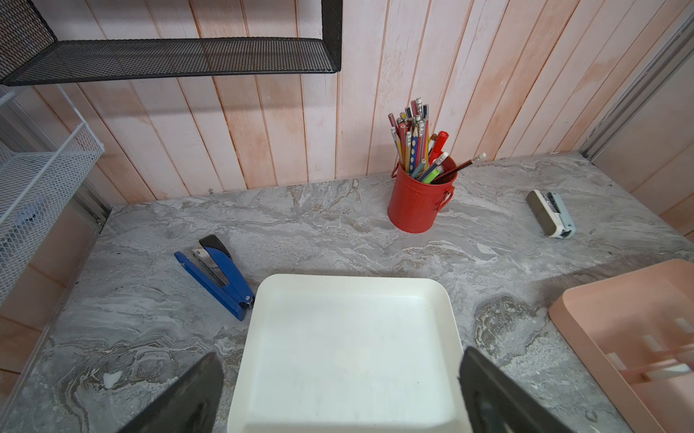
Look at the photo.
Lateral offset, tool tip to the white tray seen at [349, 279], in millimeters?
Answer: Right by 13 mm
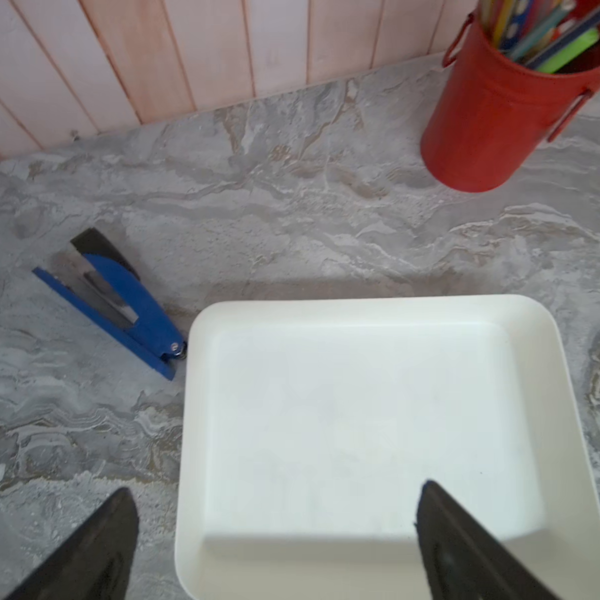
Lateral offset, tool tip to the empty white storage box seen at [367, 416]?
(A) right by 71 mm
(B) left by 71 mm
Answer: A
